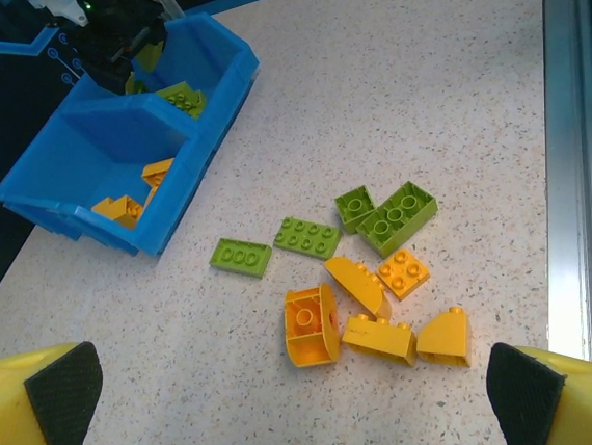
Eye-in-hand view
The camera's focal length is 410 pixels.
1. Can you see whether the legos at column 308, row 328 or the blue tray at column 210, row 125 is farther from the camera?
(A) the legos
(B) the blue tray
B
2. Which has the larger distance to the camera, pixel column 482, row 56 or pixel column 520, row 233?
(A) pixel column 520, row 233
(B) pixel column 482, row 56
B
3. Looking at this photo, what's the depth of pixel column 316, row 236?
(A) 90.6 cm
(B) 38.5 cm
(C) 59.0 cm
B
4. Say the depth of pixel column 143, row 164.
(A) 58.9 cm
(B) 30.4 cm
A
